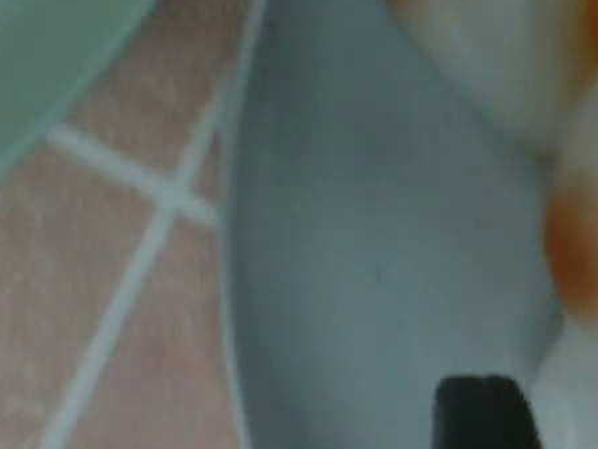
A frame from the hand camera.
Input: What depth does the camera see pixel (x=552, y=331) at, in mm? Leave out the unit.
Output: 184
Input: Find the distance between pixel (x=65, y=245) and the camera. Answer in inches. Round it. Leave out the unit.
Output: 6
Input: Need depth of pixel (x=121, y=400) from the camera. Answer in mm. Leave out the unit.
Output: 160
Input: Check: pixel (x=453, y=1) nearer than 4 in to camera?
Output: No.
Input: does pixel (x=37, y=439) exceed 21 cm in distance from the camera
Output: No.
